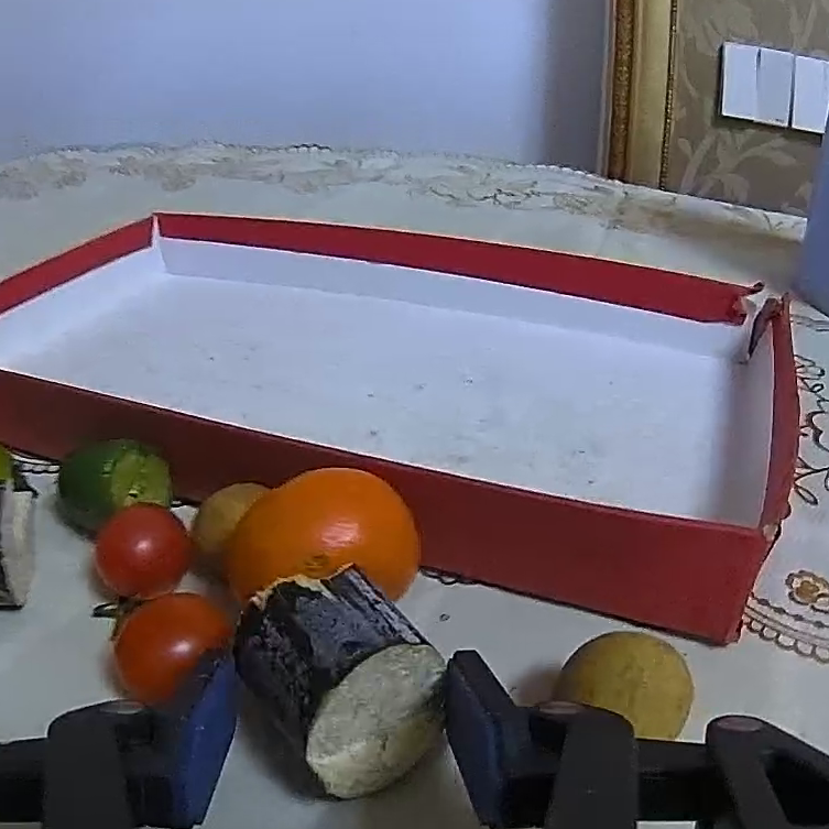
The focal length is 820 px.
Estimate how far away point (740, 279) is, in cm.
44.0
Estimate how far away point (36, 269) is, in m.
0.356
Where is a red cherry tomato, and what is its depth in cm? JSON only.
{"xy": [143, 551], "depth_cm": 20.3}
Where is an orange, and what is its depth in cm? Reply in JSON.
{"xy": [327, 520], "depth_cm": 17.9}
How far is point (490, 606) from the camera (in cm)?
20.8
